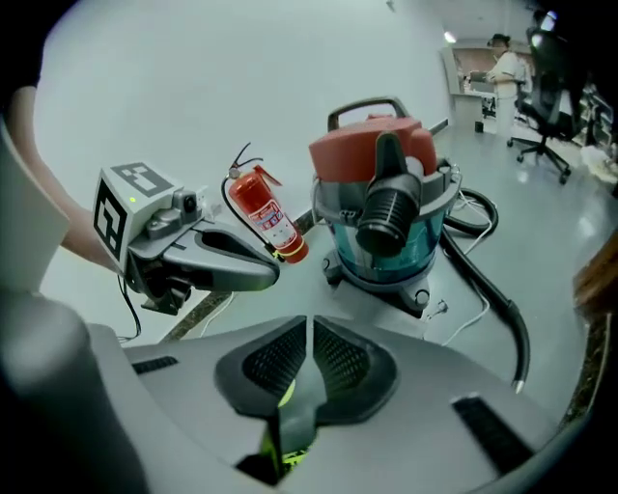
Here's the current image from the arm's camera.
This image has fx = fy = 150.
Of pixel (219, 347) and pixel (343, 292), which lies nearer to the camera?
=> Pixel (219, 347)
How far off is pixel (203, 178) from whoever took this picture? Give it in centimeters.
=> Approx. 43.2 centimeters
Give me the range from the camera to pixel (278, 149). Give it in centimeters.
=> Approx. 51.5 centimeters
So how far is pixel (343, 292) from pixel (219, 347)? Give it in centimeters.
=> Approx. 47.3 centimeters
